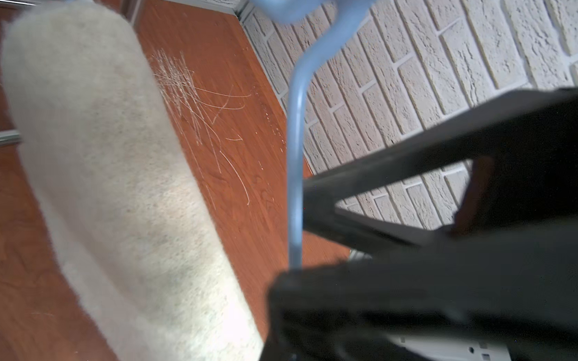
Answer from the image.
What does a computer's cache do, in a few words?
Stores frequently used data for quick access
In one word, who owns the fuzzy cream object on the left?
Unknown
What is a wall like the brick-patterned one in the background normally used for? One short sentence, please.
It is used to enclose or divide a space.
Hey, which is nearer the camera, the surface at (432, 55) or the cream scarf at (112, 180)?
cream scarf at (112, 180)
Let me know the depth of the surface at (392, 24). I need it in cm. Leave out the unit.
49
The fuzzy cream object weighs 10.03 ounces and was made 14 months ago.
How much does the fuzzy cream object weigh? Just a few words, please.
10.03 ounces
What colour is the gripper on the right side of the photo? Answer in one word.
Black
